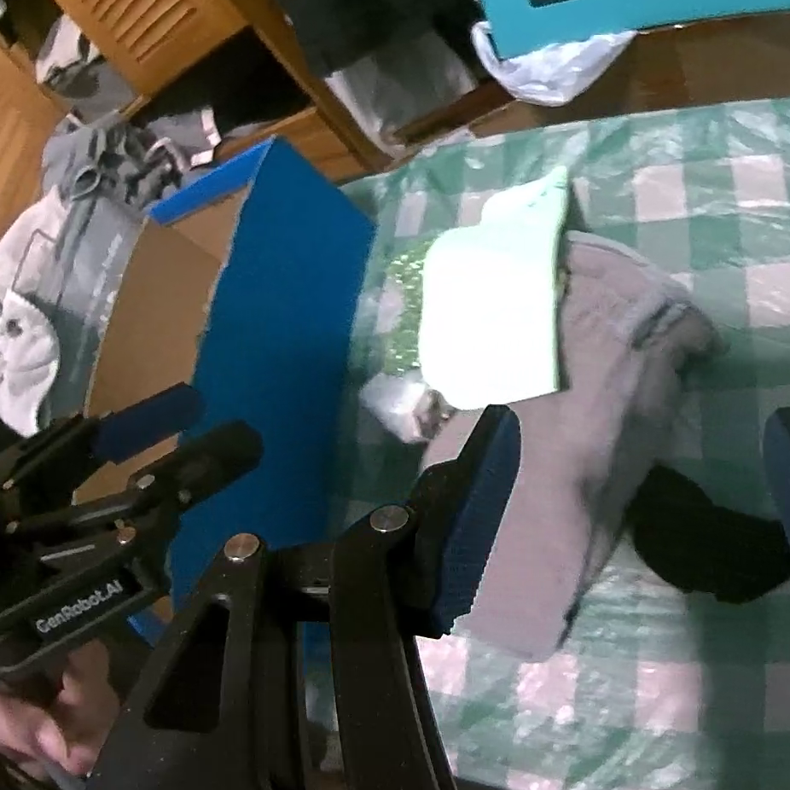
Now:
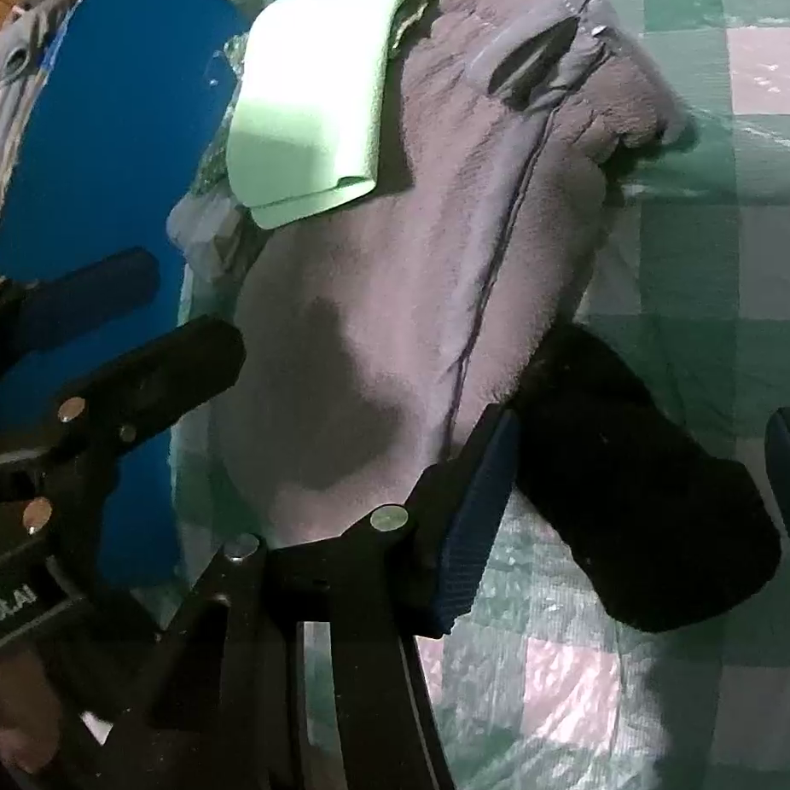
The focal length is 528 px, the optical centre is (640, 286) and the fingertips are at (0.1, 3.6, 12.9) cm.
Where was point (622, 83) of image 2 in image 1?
[691, 327]
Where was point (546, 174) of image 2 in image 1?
[651, 382]
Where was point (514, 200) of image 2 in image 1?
[634, 398]
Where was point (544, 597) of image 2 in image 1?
[649, 633]
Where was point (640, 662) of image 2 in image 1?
[713, 670]
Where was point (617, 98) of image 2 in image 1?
[688, 336]
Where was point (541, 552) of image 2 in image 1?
[647, 604]
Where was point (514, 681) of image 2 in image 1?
[628, 693]
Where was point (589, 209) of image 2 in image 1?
[671, 397]
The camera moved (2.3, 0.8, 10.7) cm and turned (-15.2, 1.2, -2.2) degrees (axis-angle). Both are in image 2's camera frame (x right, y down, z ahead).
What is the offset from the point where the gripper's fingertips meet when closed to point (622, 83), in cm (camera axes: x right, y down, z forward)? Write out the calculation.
In image 1: (691, 327)
Lens distortion: too large to triangulate
Depth ≈ 12.2 cm
Right of the camera ≈ -0.4 cm
Down from the camera ≈ -5.0 cm
From the fingertips = (right, down, depth) - fingertips = (-0.4, -5.0, 12.2) - (0.1, 3.6, 12.9) = (-0.5, -8.6, -0.7) cm
If I closed now, would that point be between the fingertips? no
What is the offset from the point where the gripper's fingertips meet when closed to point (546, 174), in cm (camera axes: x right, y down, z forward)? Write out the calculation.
In image 1: (651, 382)
Lens distortion: small
With the camera's turn undone = (651, 382) rotated by (15.2, -1.2, 2.2) degrees = (639, 241)
Disparity in x = 639 - 546 = 93 px
Pixels from centre = 639 - 640 = -1 px
Depth = (focal length × move right - pixels from centre × move ahead) / disparity = (528 × 2.3 - (-1) × 10.7) / 93 = (1214.4 - (-10.7)) / 93 = 1225.1 / 93 = 13.2 cm
Right of the camera = (x - centre x) × depth / focal length = (546 - 640) × 13.2 / 528 = -2.4 cm
Down from the camera = (y - centre y) × depth / focal length = (174 - 286) × 13.2 / 528 = -2.8 cm
From the fingertips = (right, down, depth) - fingertips = (-2.4, -2.8, 13.2) - (0.1, 3.6, 12.9) = (-2.5, -6.4, 0.3) cm
If I closed now, would that point be between the fingertips? no
